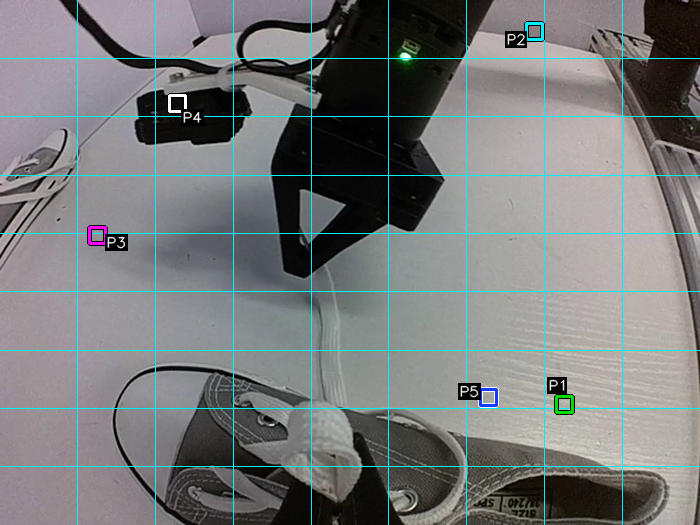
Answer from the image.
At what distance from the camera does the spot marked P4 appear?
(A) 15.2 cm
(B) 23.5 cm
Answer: A
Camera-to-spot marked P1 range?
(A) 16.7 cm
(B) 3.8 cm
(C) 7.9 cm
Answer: A
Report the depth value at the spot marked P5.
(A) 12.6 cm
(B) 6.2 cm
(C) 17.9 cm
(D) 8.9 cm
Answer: C
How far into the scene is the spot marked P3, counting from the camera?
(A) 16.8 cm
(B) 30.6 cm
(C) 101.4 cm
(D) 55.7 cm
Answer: B
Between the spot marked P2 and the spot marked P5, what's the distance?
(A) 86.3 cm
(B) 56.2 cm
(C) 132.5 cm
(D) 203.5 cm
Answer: B
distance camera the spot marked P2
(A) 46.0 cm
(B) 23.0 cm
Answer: A
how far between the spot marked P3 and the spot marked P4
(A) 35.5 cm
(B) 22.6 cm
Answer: B
